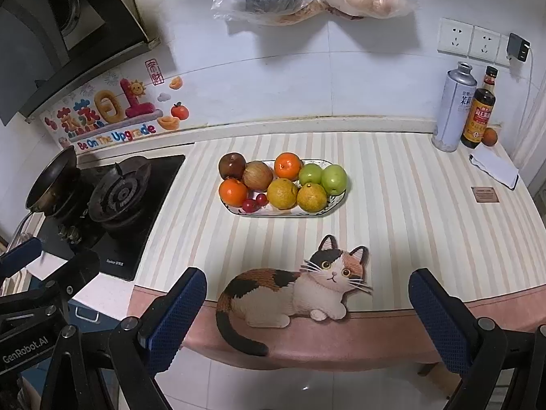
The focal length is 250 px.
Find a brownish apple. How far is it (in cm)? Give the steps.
Position in the image: (257, 176)
Edges: (249, 189), (264, 163)
Apparent size = √((264 − 249)² + (189 − 163)²) = 30 px
Real size ≈ 6.4 cm
Distance from the camera = focal length × real size ÷ apparent size = 250 × 6.4 ÷ 30 = 53.3 cm
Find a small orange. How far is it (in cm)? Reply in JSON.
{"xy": [489, 136], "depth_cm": 57.7}
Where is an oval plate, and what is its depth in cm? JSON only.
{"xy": [235, 210], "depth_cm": 52.0}
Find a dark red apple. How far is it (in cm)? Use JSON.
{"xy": [231, 166], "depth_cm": 53.0}
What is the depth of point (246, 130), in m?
0.701
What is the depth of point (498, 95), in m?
0.519
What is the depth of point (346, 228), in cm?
49.7
